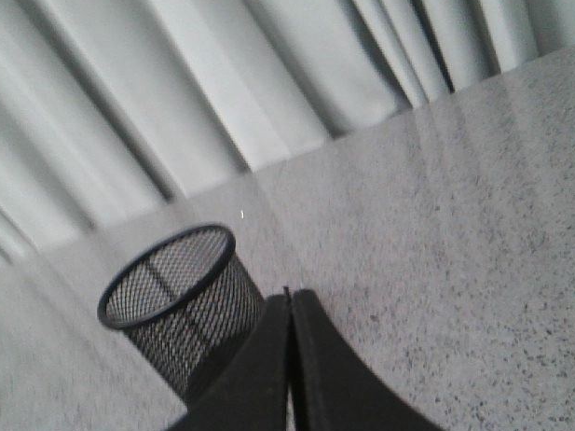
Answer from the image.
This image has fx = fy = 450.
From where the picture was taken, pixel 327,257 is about 38.6 centimetres away.
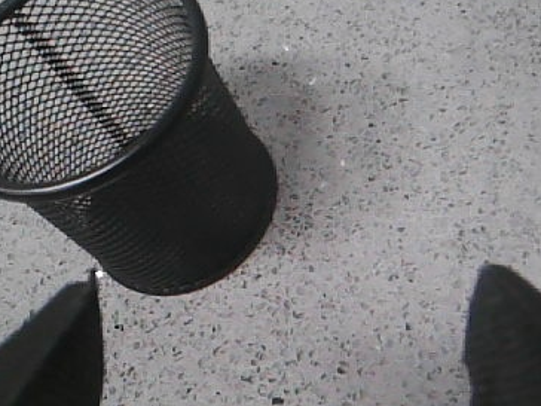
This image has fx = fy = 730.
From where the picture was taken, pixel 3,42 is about 25.2 centimetres away.
